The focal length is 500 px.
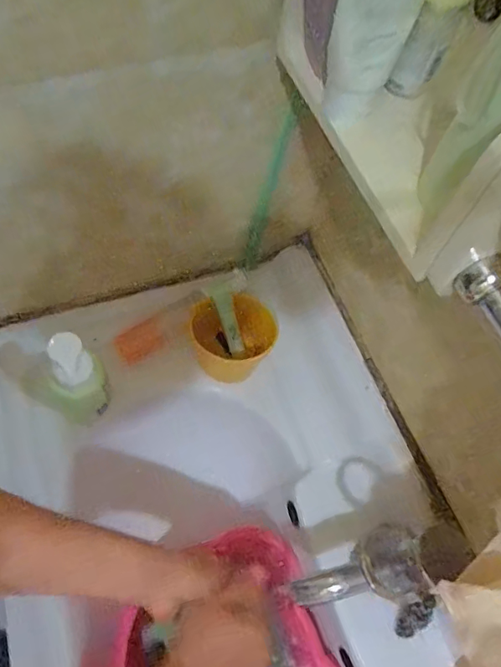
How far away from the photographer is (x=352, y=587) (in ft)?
1.511

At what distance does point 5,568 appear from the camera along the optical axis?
1.253 ft

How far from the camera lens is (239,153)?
1.723 ft

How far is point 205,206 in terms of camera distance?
57.7 centimetres

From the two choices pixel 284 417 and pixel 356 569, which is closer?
pixel 356 569

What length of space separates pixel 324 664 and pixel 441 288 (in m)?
0.467

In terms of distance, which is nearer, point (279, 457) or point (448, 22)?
point (448, 22)

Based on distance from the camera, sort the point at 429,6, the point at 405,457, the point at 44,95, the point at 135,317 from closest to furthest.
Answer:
the point at 429,6 → the point at 44,95 → the point at 405,457 → the point at 135,317

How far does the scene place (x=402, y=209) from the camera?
34.0cm

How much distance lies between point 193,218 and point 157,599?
0.405 metres

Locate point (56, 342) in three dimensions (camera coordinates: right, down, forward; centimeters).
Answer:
(-19.5, 0.9, 47.8)

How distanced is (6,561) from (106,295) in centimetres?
36.1

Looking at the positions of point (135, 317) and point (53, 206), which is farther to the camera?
point (135, 317)

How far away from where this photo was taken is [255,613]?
472mm

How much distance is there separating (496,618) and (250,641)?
0.221 meters

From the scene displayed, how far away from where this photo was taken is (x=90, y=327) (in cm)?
64.6

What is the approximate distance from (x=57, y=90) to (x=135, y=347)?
31.8cm

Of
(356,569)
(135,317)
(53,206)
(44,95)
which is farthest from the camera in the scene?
(135,317)

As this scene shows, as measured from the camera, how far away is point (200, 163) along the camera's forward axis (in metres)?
0.518

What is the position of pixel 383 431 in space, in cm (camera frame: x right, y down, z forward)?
(14.5, 11.1, 59.4)

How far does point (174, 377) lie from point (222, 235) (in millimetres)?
192

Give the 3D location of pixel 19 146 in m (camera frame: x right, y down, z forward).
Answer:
(-0.214, -0.173, 0.436)

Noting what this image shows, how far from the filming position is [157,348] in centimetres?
63.5
